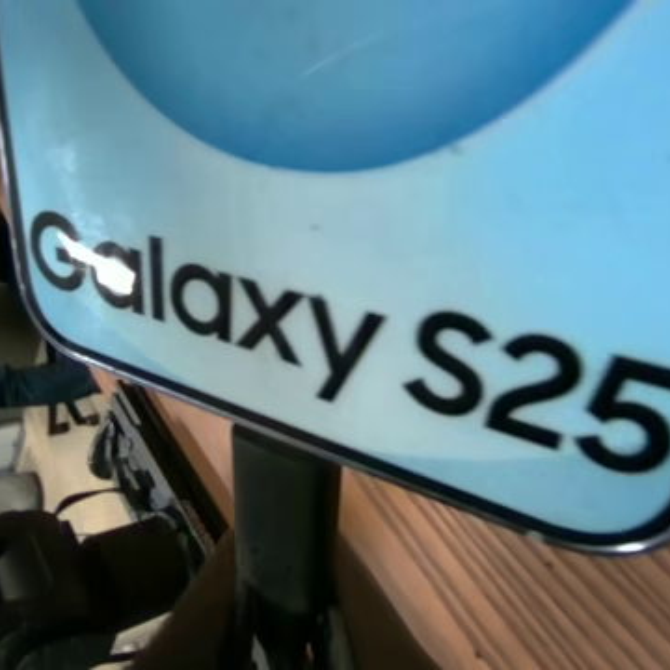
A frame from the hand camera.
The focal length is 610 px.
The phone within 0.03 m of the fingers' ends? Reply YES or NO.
NO
